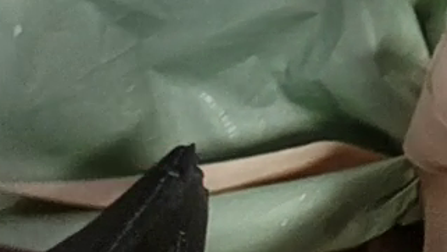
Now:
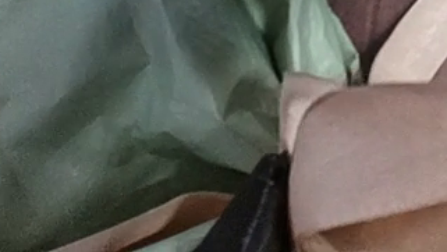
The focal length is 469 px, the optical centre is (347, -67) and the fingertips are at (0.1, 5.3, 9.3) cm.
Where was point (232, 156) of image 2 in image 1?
[376, 113]
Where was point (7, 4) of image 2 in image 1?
out of view
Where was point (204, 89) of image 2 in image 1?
[367, 48]
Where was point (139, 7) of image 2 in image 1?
out of view
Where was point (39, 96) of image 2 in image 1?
[199, 25]
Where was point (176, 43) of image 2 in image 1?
[352, 0]
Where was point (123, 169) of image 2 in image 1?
[261, 108]
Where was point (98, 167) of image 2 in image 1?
[238, 102]
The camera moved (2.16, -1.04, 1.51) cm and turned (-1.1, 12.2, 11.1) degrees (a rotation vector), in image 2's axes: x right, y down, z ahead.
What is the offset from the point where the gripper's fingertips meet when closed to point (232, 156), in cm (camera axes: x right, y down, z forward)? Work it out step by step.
In image 1: (376, 113)
Lens distortion: too large to triangulate
Estimated depth ≈ 11.7 cm
Right of the camera ≈ -3.2 cm
Down from the camera ≈ 6.1 cm
Offset = (right, down, depth) - fingertips = (-3.2, 6.1, 11.7) - (0.1, 5.3, 9.3) = (-3.3, 0.8, 2.4) cm
Between the fingers? no
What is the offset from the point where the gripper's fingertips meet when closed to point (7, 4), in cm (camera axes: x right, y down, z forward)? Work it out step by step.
In image 1: out of view, so can't triangulate
Estimated depth ≈ 10.3 cm
Right of the camera ≈ -9.2 cm
Down from the camera ≈ 1.9 cm
Offset = (right, down, depth) - fingertips = (-9.2, 1.9, 10.3) - (0.1, 5.3, 9.3) = (-9.3, -3.4, 1.0) cm
Between the fingers? no
